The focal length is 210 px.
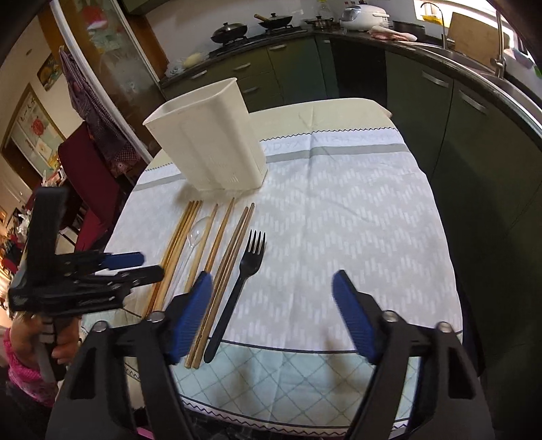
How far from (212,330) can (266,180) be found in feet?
0.745

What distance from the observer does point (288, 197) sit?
0.935 feet

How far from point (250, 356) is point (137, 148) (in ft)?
3.827

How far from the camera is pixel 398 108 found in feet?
2.404

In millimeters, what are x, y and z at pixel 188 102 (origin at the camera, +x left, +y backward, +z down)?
(118, -253, -179)

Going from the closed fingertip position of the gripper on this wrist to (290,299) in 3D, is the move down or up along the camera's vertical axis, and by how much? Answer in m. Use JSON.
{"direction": "down", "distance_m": 0.043}

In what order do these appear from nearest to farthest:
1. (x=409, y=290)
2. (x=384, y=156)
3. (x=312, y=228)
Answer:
(x=409, y=290) < (x=312, y=228) < (x=384, y=156)

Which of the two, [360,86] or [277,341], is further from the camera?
[360,86]

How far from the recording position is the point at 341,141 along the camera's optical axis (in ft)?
1.061

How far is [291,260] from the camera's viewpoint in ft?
0.769

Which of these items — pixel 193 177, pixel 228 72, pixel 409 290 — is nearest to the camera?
pixel 409 290

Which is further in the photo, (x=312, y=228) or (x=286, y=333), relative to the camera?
(x=312, y=228)

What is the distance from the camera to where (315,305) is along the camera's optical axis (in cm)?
19.8

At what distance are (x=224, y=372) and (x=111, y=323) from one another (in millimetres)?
232

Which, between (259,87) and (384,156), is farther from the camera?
(259,87)

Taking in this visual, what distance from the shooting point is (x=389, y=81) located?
68.6 centimetres

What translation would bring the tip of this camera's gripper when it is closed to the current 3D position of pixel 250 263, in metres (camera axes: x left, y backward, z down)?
(0.023, -0.116, 0.010)

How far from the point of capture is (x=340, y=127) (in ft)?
1.139

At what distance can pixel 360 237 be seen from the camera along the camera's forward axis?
0.734ft

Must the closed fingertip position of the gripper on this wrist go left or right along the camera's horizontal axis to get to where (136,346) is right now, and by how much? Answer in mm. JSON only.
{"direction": "left", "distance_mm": 51}

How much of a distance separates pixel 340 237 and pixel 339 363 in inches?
5.47

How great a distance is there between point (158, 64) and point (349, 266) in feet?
6.821

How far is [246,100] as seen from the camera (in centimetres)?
152.7

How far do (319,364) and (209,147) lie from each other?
0.926ft

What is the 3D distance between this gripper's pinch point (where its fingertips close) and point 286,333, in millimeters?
97

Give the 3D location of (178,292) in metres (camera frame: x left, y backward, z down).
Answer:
(0.123, -0.253, 0.093)

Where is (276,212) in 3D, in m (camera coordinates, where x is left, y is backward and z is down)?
(-0.010, -0.277, -0.015)
